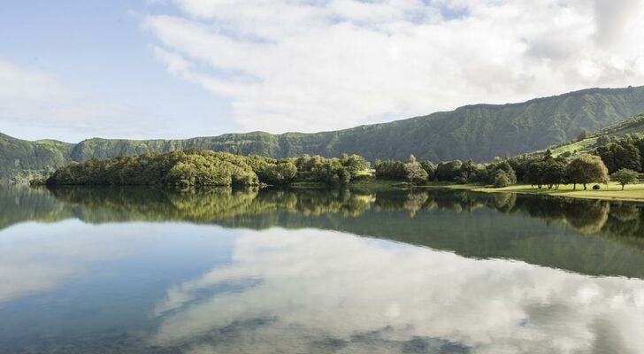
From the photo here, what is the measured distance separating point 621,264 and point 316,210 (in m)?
47.5

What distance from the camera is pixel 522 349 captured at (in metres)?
16.6

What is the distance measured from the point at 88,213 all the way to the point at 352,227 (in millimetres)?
45813

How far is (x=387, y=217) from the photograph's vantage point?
60.7 meters

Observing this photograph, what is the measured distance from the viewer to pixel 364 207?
77062 mm

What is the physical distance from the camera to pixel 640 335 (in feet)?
59.0

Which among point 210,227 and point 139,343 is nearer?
point 139,343

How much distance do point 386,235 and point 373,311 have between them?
23.8 m

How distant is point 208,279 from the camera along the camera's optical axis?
1071 inches

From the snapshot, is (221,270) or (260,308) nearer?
(260,308)

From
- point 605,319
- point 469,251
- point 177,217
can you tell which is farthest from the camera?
point 177,217

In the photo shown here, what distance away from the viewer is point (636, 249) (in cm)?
3650

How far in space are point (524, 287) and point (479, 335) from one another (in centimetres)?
911

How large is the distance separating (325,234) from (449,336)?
29.0 m

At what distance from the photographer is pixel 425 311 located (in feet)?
68.7

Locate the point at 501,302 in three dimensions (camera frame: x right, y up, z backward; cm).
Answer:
(963, -673, -2250)

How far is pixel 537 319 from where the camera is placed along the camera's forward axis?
20.0 metres

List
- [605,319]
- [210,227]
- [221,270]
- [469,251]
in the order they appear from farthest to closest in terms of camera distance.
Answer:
[210,227] → [469,251] → [221,270] → [605,319]

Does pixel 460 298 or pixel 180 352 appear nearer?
pixel 180 352

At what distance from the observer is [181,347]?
16625mm

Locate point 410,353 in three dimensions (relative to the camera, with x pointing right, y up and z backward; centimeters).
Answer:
(336, -674, -1597)

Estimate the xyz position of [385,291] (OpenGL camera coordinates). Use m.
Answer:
(3.69, -6.69, -24.44)

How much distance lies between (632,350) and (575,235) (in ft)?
97.8
